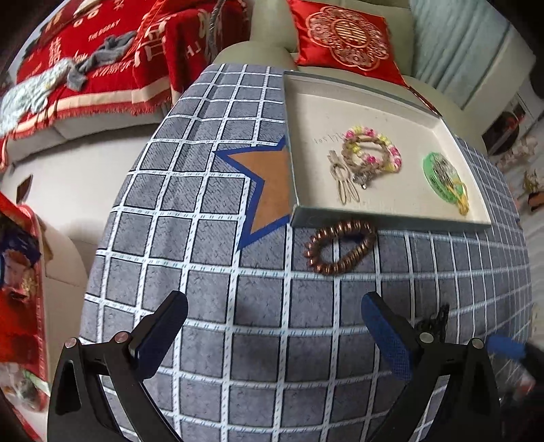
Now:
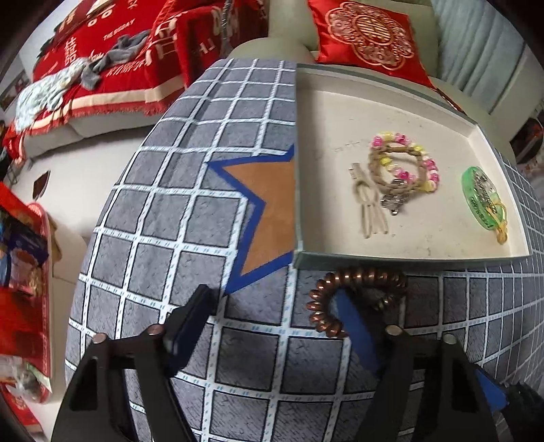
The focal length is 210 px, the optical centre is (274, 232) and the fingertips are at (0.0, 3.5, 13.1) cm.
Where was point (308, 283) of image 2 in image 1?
[302, 237]
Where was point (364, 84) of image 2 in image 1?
[339, 88]
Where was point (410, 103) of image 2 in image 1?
[378, 102]
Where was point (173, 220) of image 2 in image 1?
[189, 196]
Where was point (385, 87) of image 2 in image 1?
[356, 90]
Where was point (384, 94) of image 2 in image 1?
[356, 96]
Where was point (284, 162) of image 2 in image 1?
[276, 150]
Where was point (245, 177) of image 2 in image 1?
[247, 162]
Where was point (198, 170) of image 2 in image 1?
[208, 157]
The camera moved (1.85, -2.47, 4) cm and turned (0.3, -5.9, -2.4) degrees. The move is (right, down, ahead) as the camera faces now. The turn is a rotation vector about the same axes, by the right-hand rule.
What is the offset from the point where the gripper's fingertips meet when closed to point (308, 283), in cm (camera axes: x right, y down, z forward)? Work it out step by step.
Same point in image 1: (302, 237)
Lens distortion: small
With the camera's turn undone = (302, 237) rotated by (-0.3, 5.9, 2.4) degrees = (324, 240)
Disparity in y = 240 − 283 = -43 px
Pixels from centre = 240 − 232 = 8 px
Depth = (focal length × move down − pixels from centre × move ahead) / disparity = (210 × (-2.47) − 8 × 4) / (-43) = (-518.7 − 32) / (-43) = -550.7 / (-43) = 12.8 cm
Right of the camera = (x − centre x) × depth / focal length = (308 − 274) × 12.8 / 210 = 2.1 cm
Down from the camera = (y − centre y) × depth / focal length = (283 − 232) × 12.8 / 210 = 3.1 cm
Offset = (right, down, depth) − fingertips = (2.1, 3.1, 12.8) − (0.0, 3.5, 13.1) = (2.1, -0.4, -0.3) cm
Would closing now pinch that exact spot? maybe
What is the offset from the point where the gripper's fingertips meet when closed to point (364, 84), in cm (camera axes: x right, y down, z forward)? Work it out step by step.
Same point in image 1: (339, 88)
Lens distortion: too large to triangulate
Estimated depth ≈ 18.3 cm
Right of the camera ≈ 10.5 cm
Down from the camera ≈ -17.2 cm
Offset = (right, down, depth) − fingertips = (10.5, -17.2, 18.3) − (0.0, 3.5, 13.1) = (10.5, -20.7, 5.2) cm
Would closing now pinch that exact spot? no
